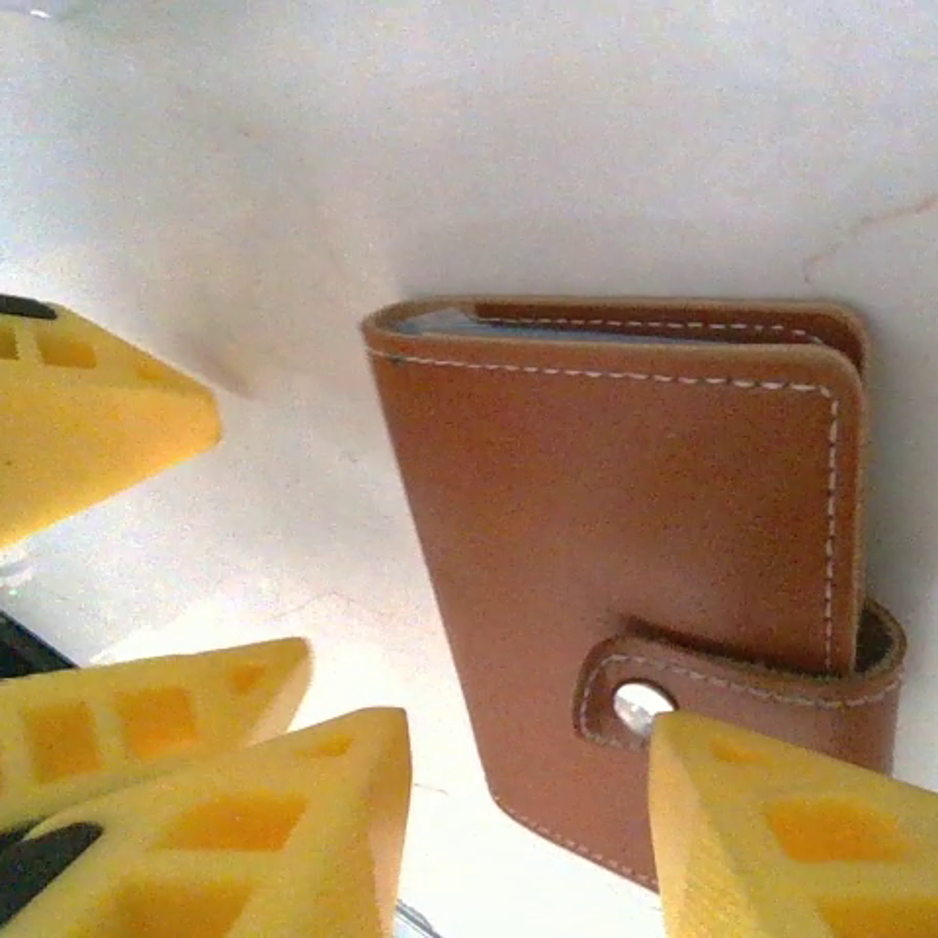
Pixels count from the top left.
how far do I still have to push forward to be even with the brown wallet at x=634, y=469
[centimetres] 1.7 cm
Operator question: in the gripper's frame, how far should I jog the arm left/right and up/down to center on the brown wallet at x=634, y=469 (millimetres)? right: 13 mm, then up: 29 mm
